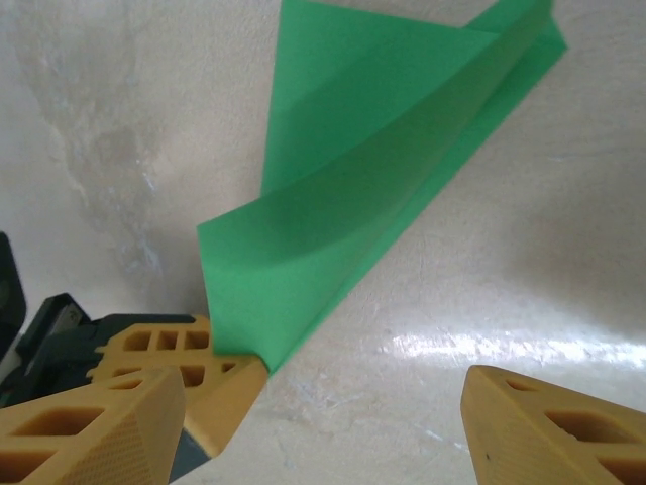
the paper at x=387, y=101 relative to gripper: right: 1.8 cm, up: 5.7 cm, forward: 5.1 cm
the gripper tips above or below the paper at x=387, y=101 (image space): below
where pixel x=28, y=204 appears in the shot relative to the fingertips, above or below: above
